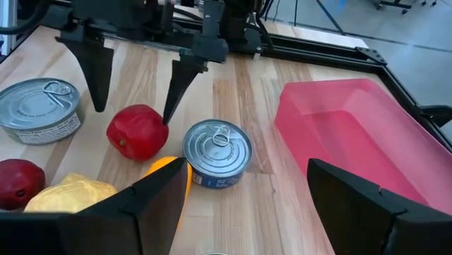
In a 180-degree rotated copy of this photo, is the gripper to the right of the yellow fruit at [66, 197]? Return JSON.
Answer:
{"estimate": "no"}
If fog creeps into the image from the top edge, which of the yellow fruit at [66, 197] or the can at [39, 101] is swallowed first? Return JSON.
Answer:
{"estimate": "the can"}
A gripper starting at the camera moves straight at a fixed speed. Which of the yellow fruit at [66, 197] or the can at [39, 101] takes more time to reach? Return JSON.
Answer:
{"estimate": "the can"}
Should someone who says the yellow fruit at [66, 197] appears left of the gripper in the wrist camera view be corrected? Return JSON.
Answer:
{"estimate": "no"}
